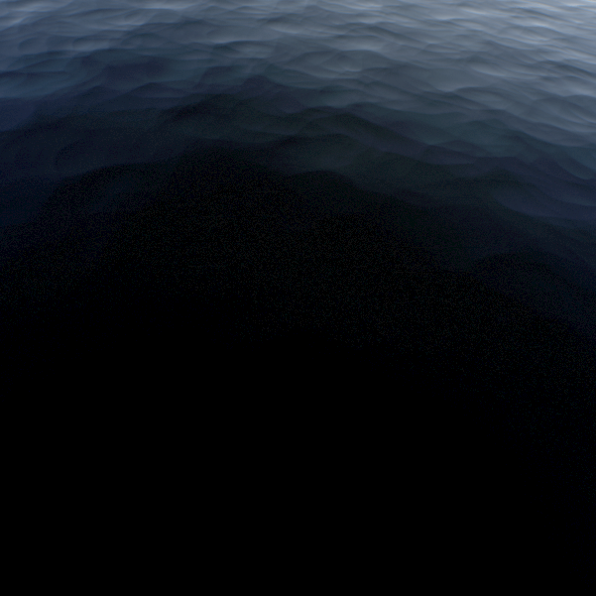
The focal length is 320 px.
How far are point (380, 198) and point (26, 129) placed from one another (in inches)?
810

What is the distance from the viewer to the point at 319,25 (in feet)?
106

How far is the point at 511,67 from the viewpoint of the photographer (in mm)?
30608

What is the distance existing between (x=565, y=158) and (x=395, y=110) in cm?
1220

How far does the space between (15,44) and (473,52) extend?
134 feet

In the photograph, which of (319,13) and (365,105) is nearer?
(365,105)

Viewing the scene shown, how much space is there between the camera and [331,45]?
29.5 metres

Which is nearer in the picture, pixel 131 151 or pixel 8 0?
pixel 131 151

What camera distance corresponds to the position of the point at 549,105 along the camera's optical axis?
26555mm

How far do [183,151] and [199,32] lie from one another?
61.5ft

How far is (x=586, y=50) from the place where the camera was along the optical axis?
118ft

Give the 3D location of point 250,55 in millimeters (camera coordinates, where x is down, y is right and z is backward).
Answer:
(-20703, -4050, -26414)

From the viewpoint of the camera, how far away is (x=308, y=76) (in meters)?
25.1

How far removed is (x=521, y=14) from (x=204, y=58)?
45.3m

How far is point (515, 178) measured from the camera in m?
19.9

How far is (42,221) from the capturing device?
1428 cm

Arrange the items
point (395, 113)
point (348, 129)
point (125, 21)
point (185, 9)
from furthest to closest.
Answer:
point (185, 9) > point (125, 21) > point (395, 113) > point (348, 129)

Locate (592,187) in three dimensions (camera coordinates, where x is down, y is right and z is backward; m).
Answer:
(-7.09, 18.77, -20.17)

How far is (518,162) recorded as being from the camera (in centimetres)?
2104

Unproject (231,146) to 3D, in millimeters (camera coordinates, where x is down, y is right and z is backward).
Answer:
(-9217, -4016, -18905)

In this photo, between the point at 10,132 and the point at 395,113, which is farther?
the point at 395,113

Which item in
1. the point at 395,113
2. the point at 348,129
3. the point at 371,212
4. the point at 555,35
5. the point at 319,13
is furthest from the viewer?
the point at 555,35

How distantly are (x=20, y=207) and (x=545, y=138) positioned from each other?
33.2m
